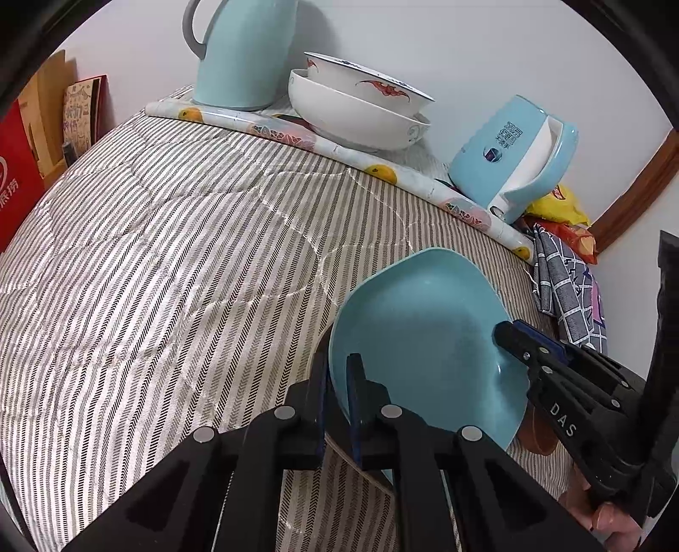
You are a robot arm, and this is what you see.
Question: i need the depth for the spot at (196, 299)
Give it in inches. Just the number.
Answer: 6.0

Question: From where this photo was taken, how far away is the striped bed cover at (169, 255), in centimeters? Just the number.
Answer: 15.8

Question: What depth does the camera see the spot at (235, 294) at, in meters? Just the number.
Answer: 0.163

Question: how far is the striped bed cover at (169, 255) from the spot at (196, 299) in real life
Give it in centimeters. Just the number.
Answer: 4.3

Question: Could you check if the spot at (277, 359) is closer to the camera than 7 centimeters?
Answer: nope

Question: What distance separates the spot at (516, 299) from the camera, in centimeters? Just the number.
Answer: 27.9

